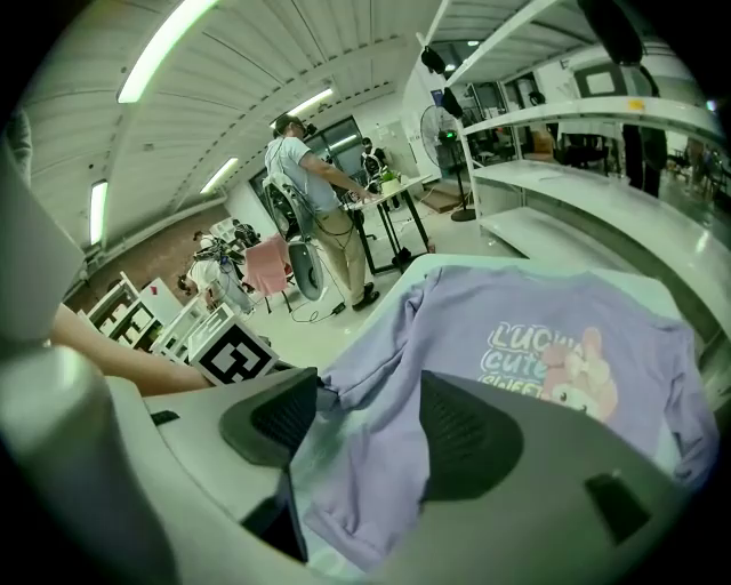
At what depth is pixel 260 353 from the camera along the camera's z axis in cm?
15.2

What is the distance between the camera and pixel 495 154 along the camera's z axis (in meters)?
3.238

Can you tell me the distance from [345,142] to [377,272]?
3.954 metres

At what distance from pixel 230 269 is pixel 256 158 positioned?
359.0 cm

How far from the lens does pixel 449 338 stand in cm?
24.7

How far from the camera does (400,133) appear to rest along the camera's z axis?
3.051 m

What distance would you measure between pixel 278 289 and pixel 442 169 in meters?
4.220

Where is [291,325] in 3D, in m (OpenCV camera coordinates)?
(-0.800, 0.392, 1.731)

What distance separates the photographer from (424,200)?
3.093 m

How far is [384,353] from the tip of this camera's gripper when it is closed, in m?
0.180

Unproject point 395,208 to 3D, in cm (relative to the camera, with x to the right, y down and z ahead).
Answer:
(64.4, -178.6, 363.0)

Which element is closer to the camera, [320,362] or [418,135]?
[320,362]

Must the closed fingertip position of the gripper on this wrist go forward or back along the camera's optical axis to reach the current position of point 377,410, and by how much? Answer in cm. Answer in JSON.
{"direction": "forward", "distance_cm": 10.4}

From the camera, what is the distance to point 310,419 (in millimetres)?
78

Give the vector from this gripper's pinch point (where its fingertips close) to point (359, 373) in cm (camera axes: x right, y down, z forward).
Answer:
(-0.6, 8.8, 16.3)

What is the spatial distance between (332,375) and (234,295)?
2.798 m

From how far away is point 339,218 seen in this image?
3.402 feet

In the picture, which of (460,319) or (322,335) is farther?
(322,335)

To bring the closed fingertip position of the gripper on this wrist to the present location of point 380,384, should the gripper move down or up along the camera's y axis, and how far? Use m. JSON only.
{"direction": "down", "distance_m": 0.092}

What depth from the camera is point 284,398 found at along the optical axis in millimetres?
61

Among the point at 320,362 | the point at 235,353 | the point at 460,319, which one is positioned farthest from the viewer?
the point at 320,362

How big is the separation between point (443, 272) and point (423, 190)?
423.0 cm

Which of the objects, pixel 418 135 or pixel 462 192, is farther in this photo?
pixel 418 135

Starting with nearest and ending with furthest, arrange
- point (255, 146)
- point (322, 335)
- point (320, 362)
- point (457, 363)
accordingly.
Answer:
point (457, 363) → point (320, 362) → point (322, 335) → point (255, 146)

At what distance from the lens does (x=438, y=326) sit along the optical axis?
0.265 metres

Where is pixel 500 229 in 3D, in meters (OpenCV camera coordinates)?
(1.147, -0.508, 1.219)

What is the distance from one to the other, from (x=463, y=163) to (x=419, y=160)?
115.2cm
